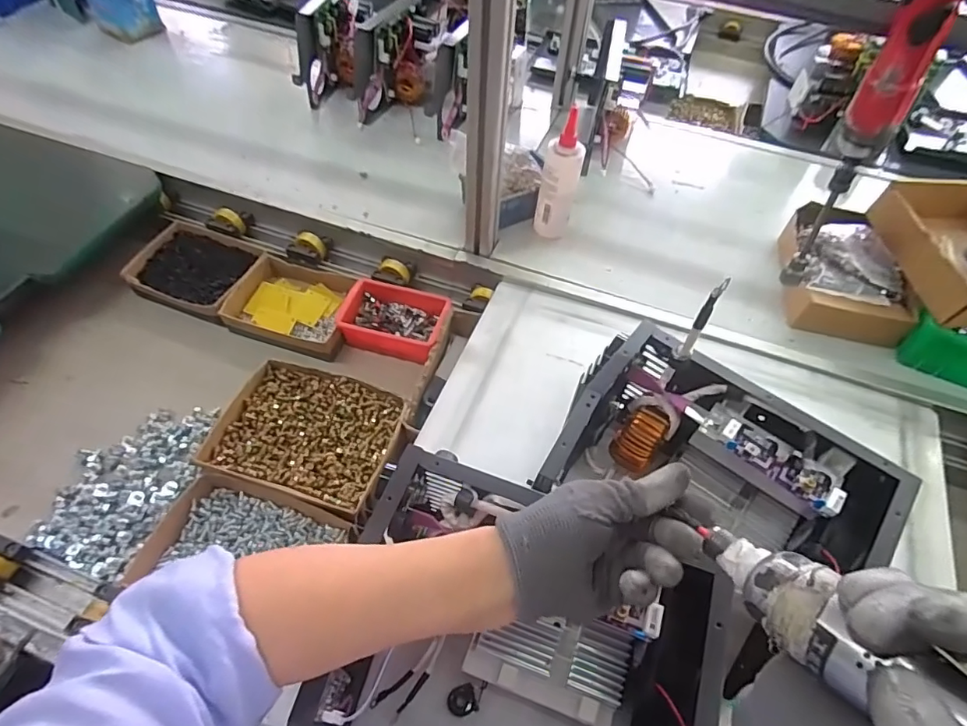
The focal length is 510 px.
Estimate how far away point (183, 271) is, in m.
0.764
